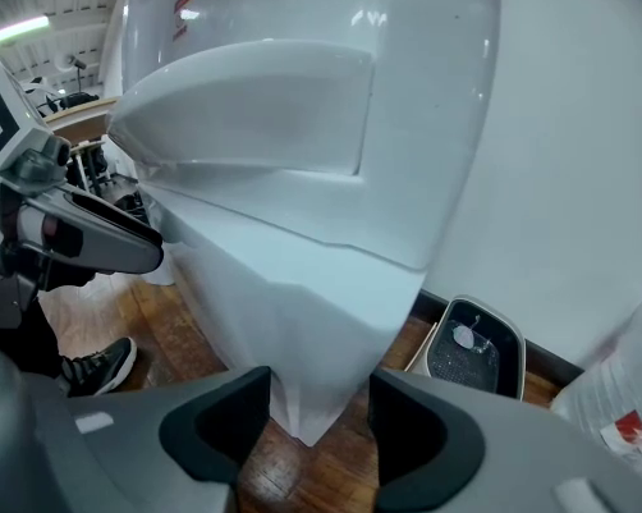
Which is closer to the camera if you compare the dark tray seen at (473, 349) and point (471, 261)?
the dark tray seen at (473, 349)

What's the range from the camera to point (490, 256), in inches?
around 12.2 inches

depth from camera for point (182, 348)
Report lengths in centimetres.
around 33.1 centimetres

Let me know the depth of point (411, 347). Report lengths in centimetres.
around 37.2 centimetres

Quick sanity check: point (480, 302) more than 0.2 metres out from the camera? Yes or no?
yes

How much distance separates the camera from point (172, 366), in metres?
around 0.297 metres

